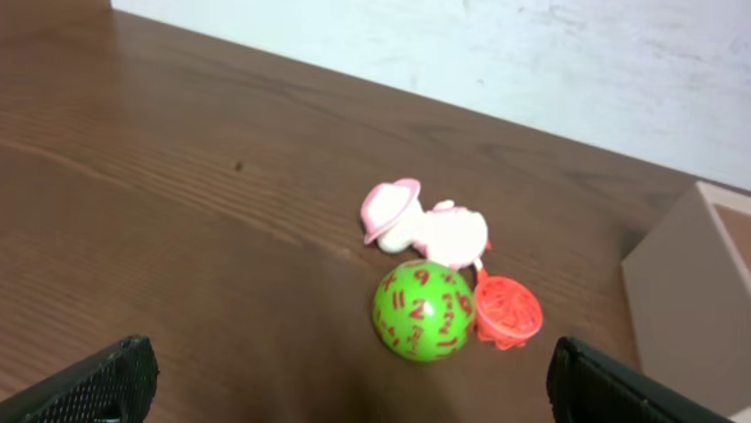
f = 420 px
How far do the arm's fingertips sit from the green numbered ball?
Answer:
16.1 cm
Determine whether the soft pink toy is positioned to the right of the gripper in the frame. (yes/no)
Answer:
yes
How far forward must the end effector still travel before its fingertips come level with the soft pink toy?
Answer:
22.4 cm
